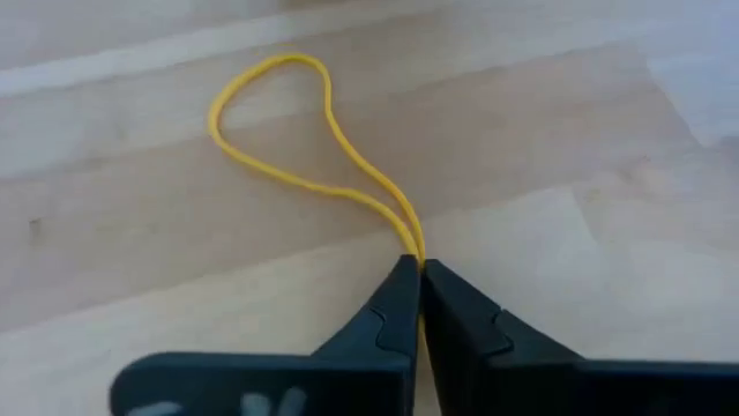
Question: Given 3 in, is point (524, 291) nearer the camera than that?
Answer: No.

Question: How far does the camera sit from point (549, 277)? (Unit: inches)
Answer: ~3.9 in.

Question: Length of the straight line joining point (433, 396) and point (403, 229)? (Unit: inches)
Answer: ~1.7 in.

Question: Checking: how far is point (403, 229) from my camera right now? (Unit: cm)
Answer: ~10.2 cm.

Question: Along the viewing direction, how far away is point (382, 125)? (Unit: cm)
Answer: ~11.2 cm.

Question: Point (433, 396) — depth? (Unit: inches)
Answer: ~3.6 in.

